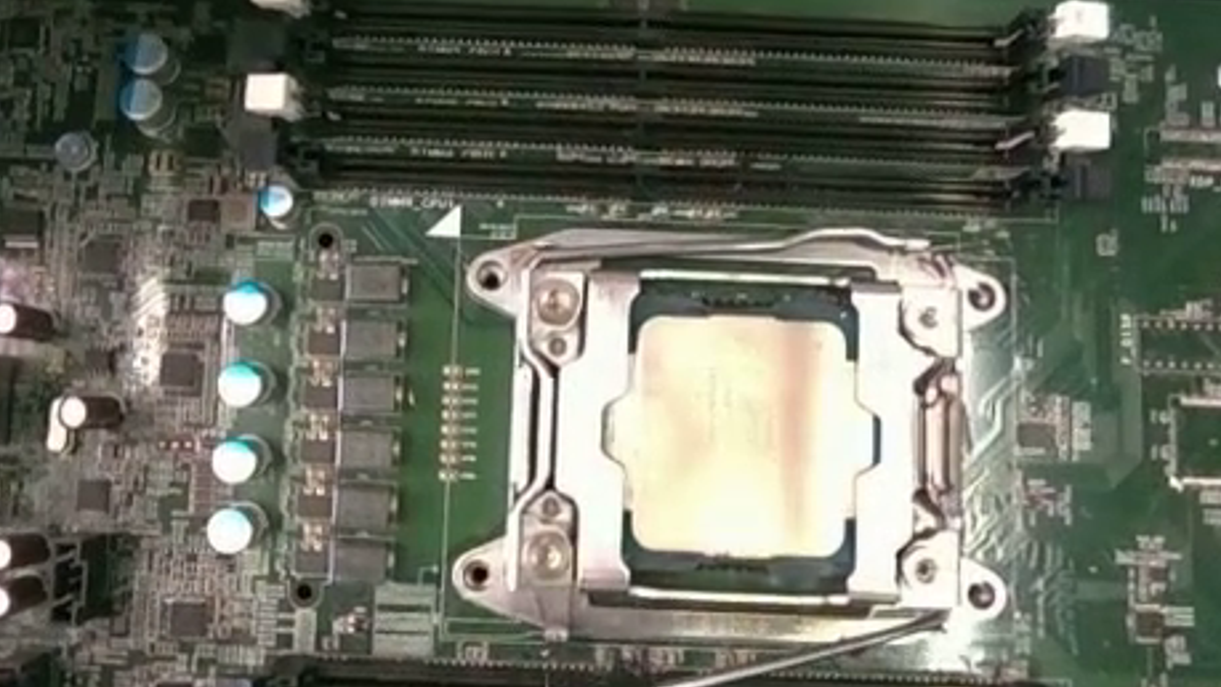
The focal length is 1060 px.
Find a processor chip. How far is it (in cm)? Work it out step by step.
Position in the image: (743, 440)
Edge pixels: (607, 436), (873, 436)
Size in pixels = 873 − 607 = 266 px
Real size ≈ 4.9 cm
Depth = focal length × real size / size in pixels = 1060 × 4.9 / 266 = 19.5 cm
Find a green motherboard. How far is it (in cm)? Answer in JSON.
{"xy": [1179, 374], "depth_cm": 20.1}
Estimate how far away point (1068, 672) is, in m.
0.195
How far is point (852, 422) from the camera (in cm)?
19.3
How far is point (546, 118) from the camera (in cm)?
20.2
